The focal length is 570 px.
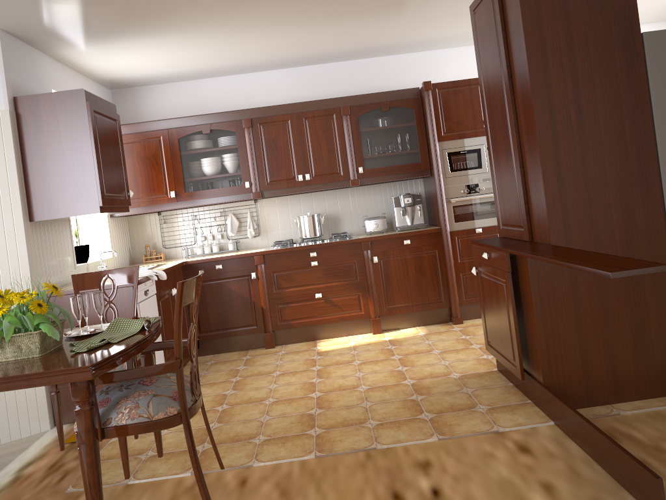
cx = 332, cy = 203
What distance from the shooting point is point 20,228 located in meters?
3.47

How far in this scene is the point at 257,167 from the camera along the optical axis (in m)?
4.95

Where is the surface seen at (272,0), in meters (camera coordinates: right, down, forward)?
(-0.38, -1.28, 3.63)

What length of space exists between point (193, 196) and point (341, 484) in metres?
3.10

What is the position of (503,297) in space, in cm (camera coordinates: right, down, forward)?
(88, 49, 299)

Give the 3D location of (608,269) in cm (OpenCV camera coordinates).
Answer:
(90, 21, 187)

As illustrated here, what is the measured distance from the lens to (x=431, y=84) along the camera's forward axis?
4.77 metres

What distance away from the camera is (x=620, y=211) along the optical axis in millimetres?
2757

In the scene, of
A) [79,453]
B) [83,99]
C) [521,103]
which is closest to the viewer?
[79,453]

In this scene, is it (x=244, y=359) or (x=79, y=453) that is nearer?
(x=79, y=453)

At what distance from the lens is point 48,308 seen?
6.33 feet

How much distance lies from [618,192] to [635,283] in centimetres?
44

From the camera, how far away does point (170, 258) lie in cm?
537

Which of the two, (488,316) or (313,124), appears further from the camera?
(313,124)

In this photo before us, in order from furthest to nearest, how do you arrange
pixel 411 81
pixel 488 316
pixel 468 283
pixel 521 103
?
1. pixel 411 81
2. pixel 468 283
3. pixel 488 316
4. pixel 521 103

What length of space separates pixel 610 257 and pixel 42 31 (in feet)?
11.4

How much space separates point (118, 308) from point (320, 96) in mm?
2776

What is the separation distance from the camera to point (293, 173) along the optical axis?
494cm

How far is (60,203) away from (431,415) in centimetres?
252

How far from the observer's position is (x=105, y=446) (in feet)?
10.0

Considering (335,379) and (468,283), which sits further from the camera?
(468,283)

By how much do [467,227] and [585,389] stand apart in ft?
7.30

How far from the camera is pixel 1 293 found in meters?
1.94
